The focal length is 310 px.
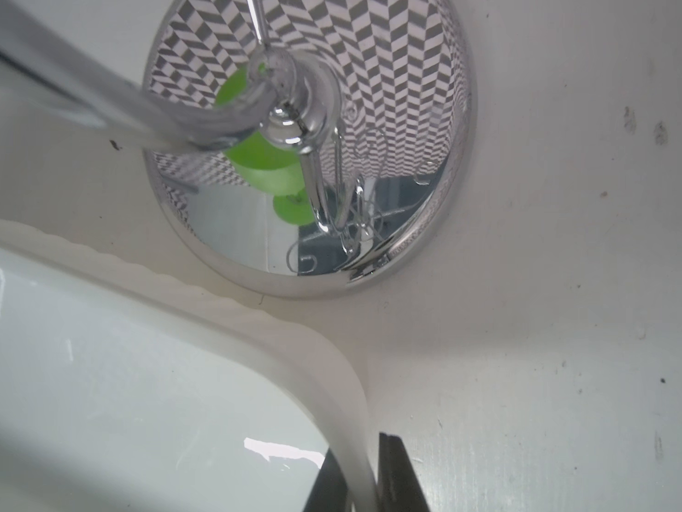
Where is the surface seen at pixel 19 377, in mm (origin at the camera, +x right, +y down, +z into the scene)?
(-174, 62, 167)

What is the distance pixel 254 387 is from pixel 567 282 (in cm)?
14.6

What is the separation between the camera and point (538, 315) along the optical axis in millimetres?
132

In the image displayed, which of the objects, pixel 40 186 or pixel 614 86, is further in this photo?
pixel 40 186

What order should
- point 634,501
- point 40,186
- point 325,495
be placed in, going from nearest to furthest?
point 325,495 < point 634,501 < point 40,186

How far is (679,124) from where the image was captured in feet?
0.42

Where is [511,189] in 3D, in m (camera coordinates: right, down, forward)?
(0.075, -0.027, 0.136)

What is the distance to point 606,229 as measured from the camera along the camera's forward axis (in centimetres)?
13.0

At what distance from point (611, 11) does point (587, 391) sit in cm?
15.1

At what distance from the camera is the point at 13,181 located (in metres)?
0.18

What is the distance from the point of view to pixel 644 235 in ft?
0.42

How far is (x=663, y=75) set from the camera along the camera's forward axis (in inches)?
5.08

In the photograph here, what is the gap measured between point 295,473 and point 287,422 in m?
0.02

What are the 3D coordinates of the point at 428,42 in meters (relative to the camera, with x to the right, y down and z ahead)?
(0.038, -0.086, 0.138)

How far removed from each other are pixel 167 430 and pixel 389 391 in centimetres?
11.4

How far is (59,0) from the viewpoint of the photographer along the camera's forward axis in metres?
0.18

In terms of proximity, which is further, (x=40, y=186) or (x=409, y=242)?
(x=40, y=186)

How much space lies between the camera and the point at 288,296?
0.14m

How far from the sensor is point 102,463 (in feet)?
0.52

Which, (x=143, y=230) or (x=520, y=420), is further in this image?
(x=143, y=230)

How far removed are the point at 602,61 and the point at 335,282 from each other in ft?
0.47

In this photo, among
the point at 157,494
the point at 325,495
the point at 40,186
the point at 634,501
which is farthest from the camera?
the point at 40,186

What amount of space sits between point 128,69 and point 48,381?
0.527ft
